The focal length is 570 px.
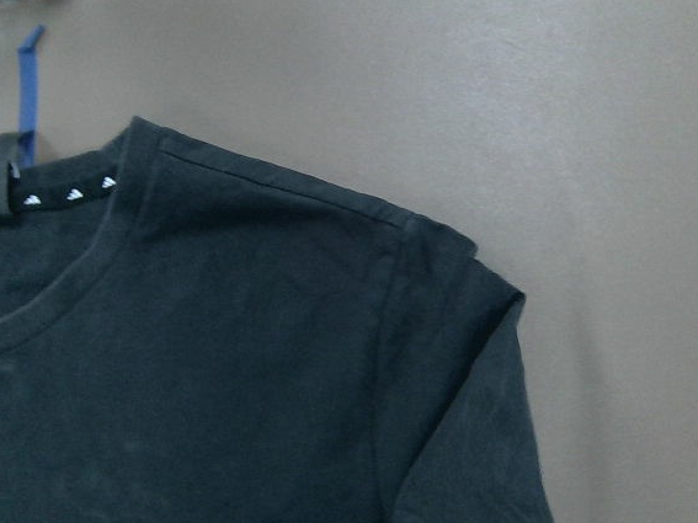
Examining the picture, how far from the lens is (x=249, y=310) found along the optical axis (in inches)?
10.62

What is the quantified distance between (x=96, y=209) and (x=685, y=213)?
0.281m

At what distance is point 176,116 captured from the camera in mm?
294

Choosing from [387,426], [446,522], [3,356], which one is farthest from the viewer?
[3,356]

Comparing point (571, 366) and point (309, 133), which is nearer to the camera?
point (571, 366)

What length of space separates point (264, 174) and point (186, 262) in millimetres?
57

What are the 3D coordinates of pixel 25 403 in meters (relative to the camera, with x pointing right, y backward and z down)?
(-0.155, -0.272, 0.068)

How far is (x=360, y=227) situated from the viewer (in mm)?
268

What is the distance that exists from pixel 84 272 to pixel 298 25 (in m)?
0.164

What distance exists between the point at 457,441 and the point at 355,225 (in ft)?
0.350

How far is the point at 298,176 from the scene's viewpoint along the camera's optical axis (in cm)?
27.5

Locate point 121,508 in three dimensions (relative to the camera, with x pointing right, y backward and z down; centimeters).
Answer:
(-10.4, -25.9, 11.4)

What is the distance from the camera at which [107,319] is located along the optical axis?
0.899ft

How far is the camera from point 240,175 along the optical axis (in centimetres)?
27.3

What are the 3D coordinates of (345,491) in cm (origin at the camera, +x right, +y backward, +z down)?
(-0.2, -25.1, 10.2)

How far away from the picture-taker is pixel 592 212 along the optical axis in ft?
0.857

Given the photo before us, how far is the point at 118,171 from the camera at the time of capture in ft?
0.895

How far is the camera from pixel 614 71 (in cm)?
27.2

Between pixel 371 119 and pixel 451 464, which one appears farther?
pixel 371 119

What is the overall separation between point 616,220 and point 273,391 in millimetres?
175

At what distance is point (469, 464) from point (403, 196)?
124 mm

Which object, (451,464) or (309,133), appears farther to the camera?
(309,133)

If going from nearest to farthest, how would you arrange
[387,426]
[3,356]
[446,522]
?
1. [446,522]
2. [387,426]
3. [3,356]
